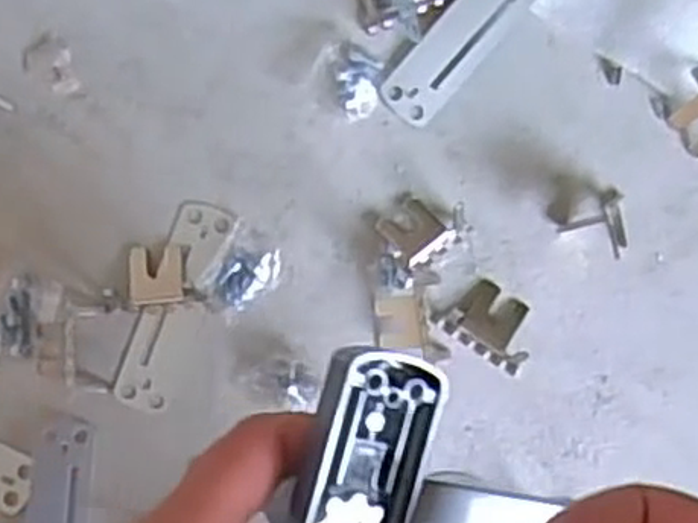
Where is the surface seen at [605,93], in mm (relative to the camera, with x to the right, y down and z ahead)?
(119, -78, 469)

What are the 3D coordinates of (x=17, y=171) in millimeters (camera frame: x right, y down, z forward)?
(-149, -41, 469)

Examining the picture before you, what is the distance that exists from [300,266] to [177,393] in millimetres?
79

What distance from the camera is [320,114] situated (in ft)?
1.535

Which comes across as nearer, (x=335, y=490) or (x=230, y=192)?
(x=335, y=490)

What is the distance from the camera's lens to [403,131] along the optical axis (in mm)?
468

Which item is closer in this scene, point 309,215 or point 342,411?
point 342,411

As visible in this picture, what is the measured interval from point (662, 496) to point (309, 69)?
26.5 centimetres

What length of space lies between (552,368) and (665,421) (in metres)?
0.058

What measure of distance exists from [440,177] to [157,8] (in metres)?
0.151

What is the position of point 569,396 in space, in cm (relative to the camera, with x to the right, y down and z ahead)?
(10.2, 6.2, 46.6)

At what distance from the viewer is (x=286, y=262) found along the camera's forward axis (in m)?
0.467

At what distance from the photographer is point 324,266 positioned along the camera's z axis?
0.468 m

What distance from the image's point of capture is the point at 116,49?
47.4cm

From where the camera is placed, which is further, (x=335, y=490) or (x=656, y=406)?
(x=656, y=406)

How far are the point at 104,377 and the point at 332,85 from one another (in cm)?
16.6

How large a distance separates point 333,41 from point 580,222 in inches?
5.50

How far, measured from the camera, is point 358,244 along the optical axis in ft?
1.536

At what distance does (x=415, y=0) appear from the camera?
18.32 inches

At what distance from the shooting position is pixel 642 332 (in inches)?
18.39

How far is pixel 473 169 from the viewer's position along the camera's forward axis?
46.7 centimetres
